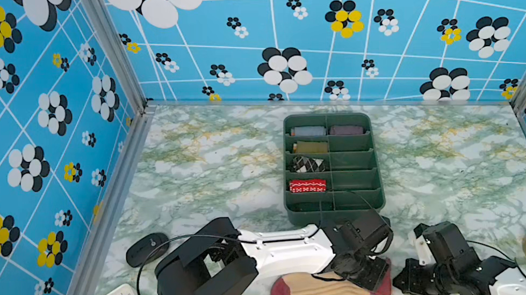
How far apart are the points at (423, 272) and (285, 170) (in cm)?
39.3
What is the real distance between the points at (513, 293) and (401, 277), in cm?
29.8
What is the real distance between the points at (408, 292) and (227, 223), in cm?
43.4
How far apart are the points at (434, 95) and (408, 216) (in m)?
0.45
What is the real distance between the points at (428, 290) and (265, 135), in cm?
60.5
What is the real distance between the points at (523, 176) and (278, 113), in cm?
70.4
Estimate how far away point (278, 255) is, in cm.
53.4
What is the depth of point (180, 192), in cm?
102.8
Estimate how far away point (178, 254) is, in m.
0.51
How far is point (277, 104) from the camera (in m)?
1.24
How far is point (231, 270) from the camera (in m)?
0.47
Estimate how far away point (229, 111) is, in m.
1.21
